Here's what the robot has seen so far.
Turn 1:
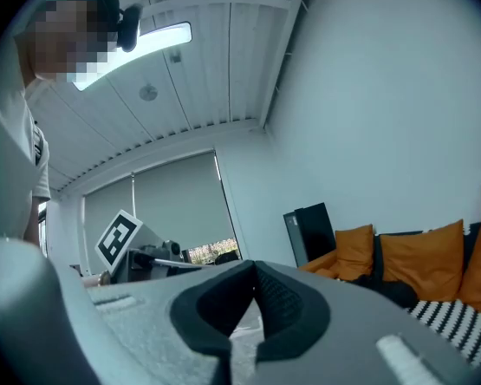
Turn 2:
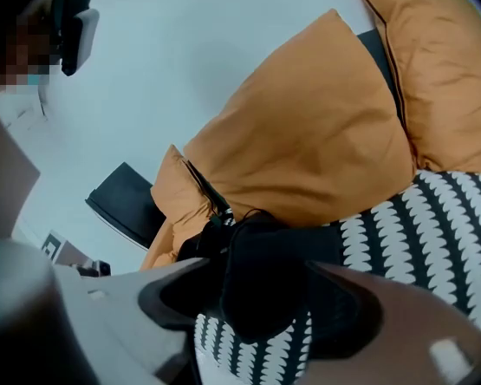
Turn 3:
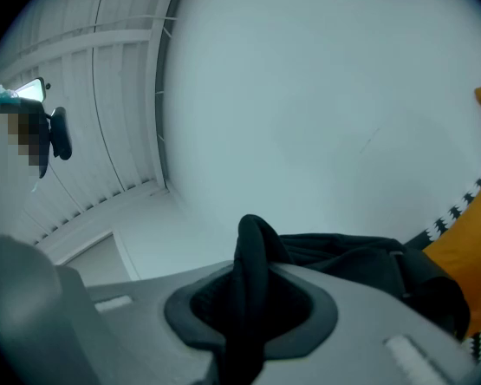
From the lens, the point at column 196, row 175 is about 1.20 m away.
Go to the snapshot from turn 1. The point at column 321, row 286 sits 0.06 m from the camera.
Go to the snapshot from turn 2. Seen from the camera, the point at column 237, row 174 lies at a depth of 0.30 m.
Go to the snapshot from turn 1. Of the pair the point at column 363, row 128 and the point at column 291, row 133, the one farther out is the point at column 291, row 133.
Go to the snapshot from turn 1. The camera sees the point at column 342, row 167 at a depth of 0.98 m.
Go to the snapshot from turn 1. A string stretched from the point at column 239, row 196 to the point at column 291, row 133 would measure 1.19 m.
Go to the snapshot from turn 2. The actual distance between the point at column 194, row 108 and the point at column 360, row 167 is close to 0.53 m.
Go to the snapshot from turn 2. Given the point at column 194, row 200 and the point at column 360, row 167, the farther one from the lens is the point at column 194, row 200.
